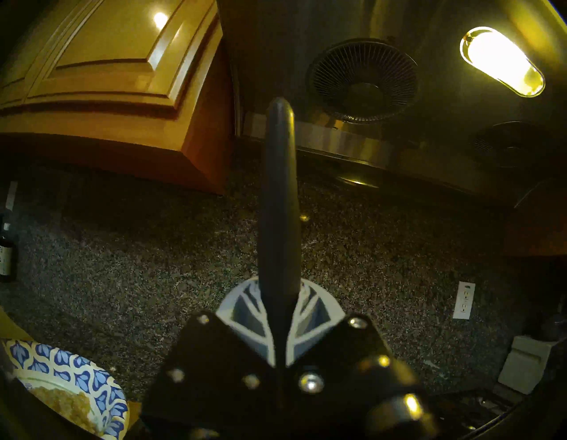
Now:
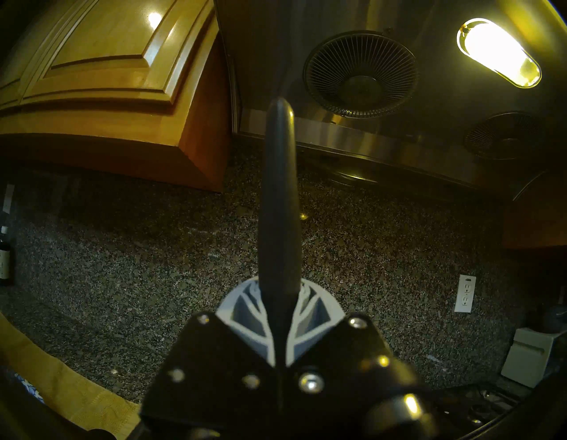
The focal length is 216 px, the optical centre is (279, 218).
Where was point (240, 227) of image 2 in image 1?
[241, 230]
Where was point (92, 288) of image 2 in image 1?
[93, 287]
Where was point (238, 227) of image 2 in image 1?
[239, 230]
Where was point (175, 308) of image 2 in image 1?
[175, 308]
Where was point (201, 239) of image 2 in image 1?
[202, 240]
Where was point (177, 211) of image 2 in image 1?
[179, 212]
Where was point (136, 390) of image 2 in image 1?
[135, 388]
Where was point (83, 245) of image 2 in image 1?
[85, 244]
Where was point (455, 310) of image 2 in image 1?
[453, 316]
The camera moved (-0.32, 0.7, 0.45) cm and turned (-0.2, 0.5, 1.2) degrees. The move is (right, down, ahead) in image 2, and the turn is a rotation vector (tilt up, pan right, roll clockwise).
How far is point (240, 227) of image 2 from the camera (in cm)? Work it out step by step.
Match in image 1: (241, 230)
Lens distortion: small
Corrected for the turn = (241, 230) rotated by (0.2, -0.5, -1.2) degrees = (239, 230)
Parallax in y = 230 - 227 = 3 px, too small to triangulate
Estimated depth ≈ 56.0 cm
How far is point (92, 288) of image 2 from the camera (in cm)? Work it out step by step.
Match in image 1: (93, 287)
Lens distortion: too large to triangulate
Estimated depth ≈ 52.3 cm
